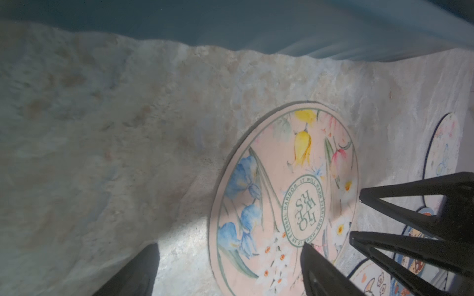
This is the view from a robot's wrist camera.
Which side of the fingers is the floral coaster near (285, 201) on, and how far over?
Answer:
Measured sideways from the fingers, the position of the floral coaster near (285, 201) is 44 mm right.
